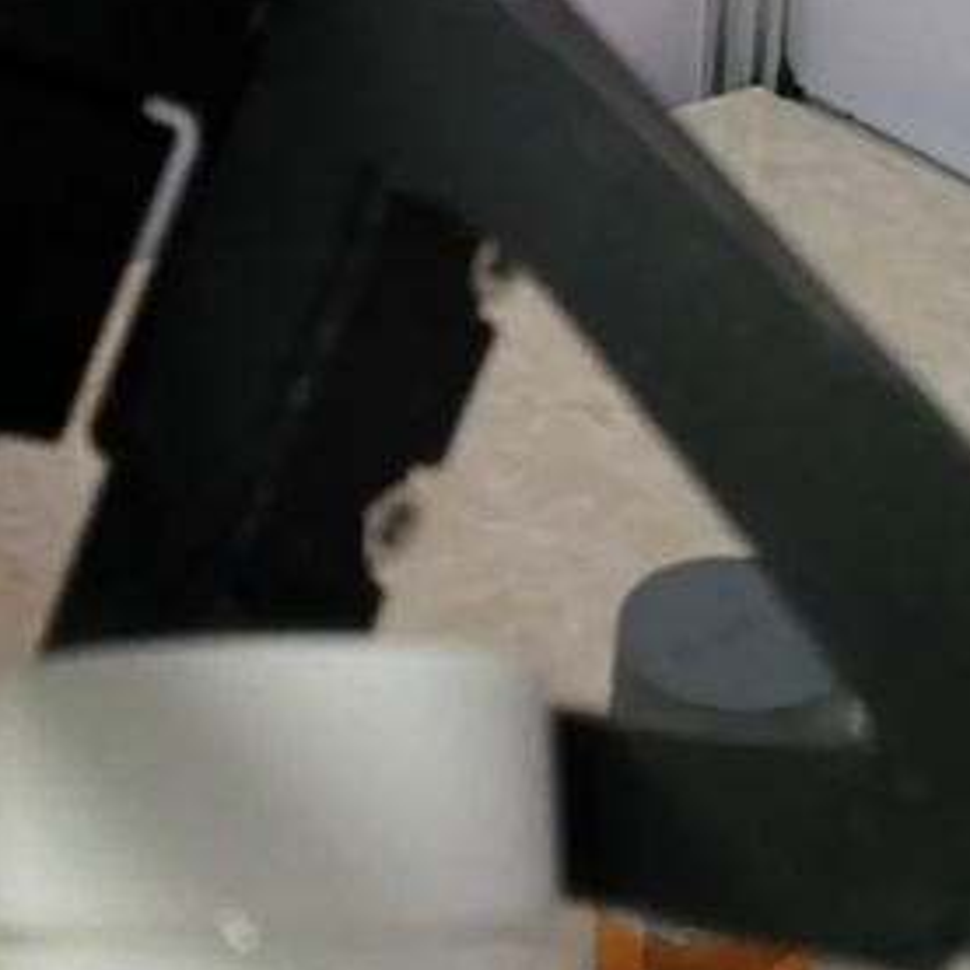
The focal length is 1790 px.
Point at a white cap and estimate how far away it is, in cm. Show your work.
Location: (218, 786)
Edges: (267, 639), (267, 940)
Size in the image = 940 - 639 = 301 px
Real size ≈ 1.3 cm
Depth = focal length * real size / size in the image = 1790 * 1.3 / 301 = 7.7 cm
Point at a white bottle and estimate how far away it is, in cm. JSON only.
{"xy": [274, 852], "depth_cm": 7.2}
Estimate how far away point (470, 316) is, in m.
0.121
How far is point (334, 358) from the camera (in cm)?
11.4
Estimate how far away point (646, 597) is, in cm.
37.2
